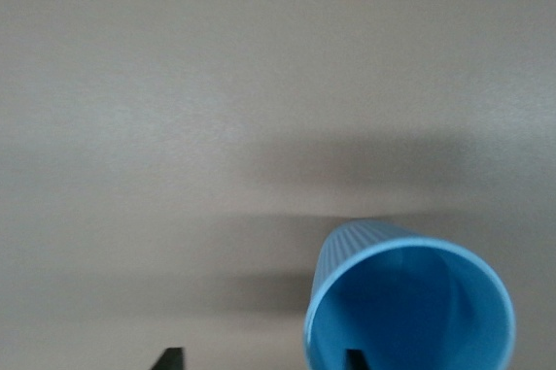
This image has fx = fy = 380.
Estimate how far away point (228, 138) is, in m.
0.22
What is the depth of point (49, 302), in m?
0.25
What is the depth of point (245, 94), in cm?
21.7
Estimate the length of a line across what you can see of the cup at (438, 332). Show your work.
True size: about 8.4 cm
Endpoints: (309, 306), (512, 347)
Size in the image = sqrt((512 - 309)^2 + (347 - 306)^2) = 207 px
